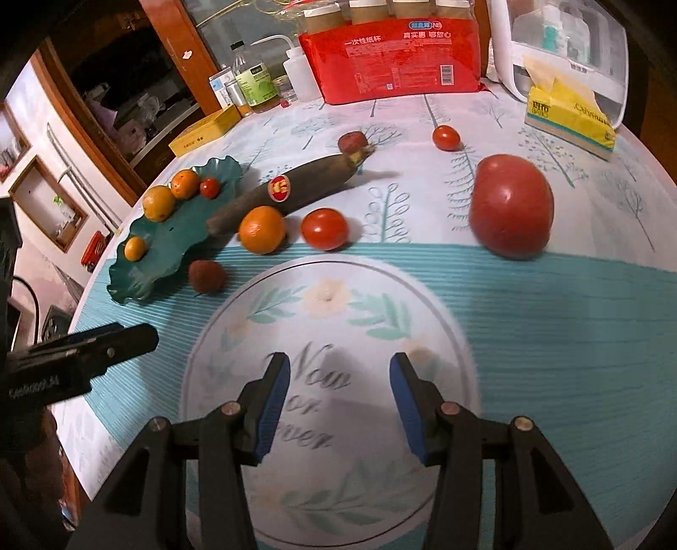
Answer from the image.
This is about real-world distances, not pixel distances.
The straight-line distance between the spot at pixel (429, 438) and the spot at pixel (346, 483) is 3.0 inches.
The spot at pixel (178, 194) has a depth from the camera of 11.7 inches.
The distance of the spot at pixel (208, 104) from the spot at pixel (207, 145) is about 10.3 inches.
The spot at pixel (378, 349) has a depth from the camera of 5.7 inches.
The spot at pixel (429, 438) has a depth from the camera of 2.6 inches.
